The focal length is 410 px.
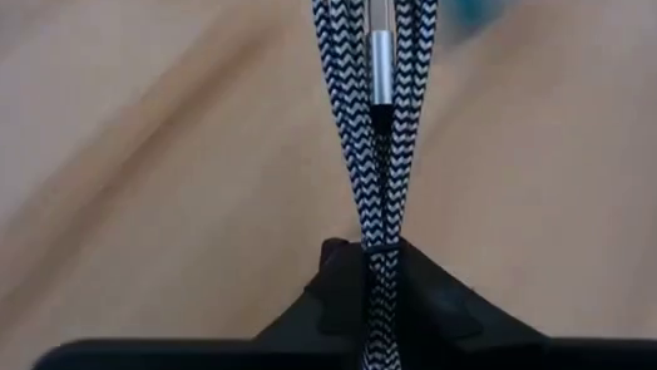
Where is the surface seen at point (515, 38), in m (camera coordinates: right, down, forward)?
(0.094, -0.073, 0.200)

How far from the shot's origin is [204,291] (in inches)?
5.63

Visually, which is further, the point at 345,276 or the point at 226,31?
the point at 226,31

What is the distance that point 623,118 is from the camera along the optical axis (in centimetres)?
20.6

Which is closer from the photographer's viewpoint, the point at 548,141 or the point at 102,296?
the point at 102,296

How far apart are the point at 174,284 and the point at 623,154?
0.718ft

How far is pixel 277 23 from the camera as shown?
0.17 m

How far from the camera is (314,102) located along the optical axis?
16.8cm

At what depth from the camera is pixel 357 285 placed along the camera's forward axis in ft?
0.26

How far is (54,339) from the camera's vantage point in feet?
0.43

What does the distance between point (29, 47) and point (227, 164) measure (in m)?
0.08

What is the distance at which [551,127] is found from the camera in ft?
0.64

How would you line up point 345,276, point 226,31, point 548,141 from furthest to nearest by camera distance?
point 548,141
point 226,31
point 345,276

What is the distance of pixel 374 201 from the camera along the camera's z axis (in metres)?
0.09

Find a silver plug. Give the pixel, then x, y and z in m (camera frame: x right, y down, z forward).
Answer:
(381,72), at (0.012, -0.025, 0.091)

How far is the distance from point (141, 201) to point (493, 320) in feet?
0.41

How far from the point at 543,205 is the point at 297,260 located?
0.12 metres

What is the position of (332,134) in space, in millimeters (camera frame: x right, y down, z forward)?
(2, -20, 166)

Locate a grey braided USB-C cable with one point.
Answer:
(371,153)
